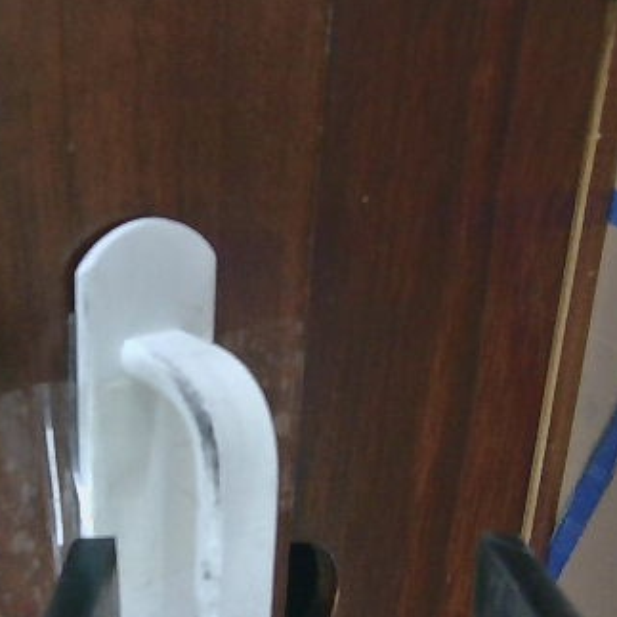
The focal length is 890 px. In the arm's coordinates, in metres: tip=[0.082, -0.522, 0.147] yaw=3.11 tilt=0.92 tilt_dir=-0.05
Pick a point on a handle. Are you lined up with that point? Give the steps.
Handle: at (180, 530)
Going straight down, the gripper lands at: (295, 569)
Error right in the picture ≈ -0.032 m
Error up in the picture ≈ -0.002 m
Picture right, in the arm's axes = (cos(yaw), sin(yaw)) = (cos(3.11), sin(3.11)) = (-1.000, 0.032)
Picture up, in the arm's axes = (-sin(yaw), cos(yaw)) = (-0.032, -1.000)
Move = error right × picture right + error up × picture up = -0.032 × (-1.000, 0.032) + (-0.002) × (-0.032, -1.000) = (0.032, 0.001) m
Target = tip + move = (0.082, -0.522) + (0.032, 0.001) = (0.114, -0.521) m
Length of the move = √(0.032² + 0.001²) = 0.032 m
Lined up (within 0.02 m)? 0.032 ≥ 0.02, so no
